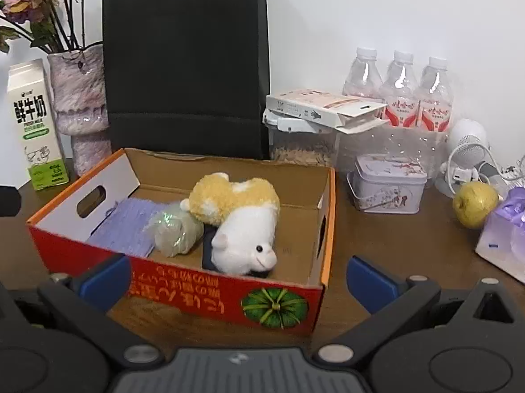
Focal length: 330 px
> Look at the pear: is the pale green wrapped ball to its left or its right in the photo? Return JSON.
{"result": "left"}
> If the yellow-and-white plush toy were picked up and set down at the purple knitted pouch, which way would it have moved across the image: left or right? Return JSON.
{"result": "left"}
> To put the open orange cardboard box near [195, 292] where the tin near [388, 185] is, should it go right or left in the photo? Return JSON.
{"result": "right"}
